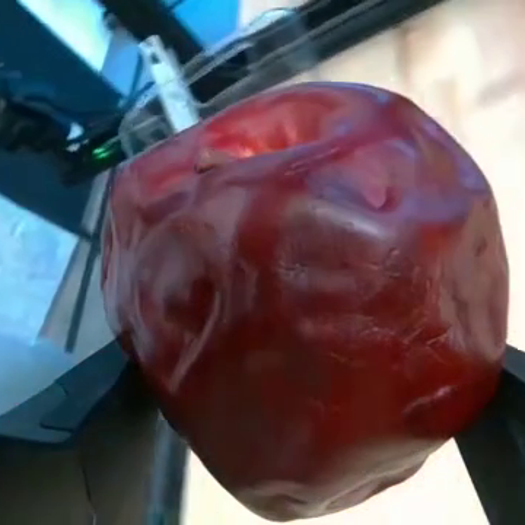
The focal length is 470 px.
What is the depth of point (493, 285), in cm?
7.8
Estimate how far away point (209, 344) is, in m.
0.071
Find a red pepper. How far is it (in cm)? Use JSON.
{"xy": [305, 261], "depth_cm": 6.5}
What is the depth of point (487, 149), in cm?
31.1
